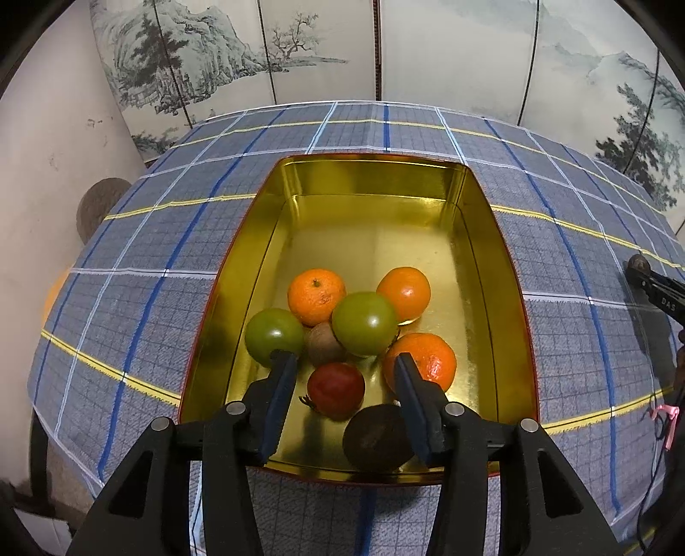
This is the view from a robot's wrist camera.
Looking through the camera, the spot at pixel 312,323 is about 16.0 cm away.
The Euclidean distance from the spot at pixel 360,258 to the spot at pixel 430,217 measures 8.3 cm.
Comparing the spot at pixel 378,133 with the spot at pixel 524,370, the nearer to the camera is the spot at pixel 524,370.
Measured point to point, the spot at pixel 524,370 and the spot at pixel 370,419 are 8.6 cm apart.
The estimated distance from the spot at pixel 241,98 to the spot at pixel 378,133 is 95.3 cm.
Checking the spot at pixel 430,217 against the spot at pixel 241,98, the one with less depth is the spot at pixel 430,217.
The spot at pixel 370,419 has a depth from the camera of 12.0 cm.
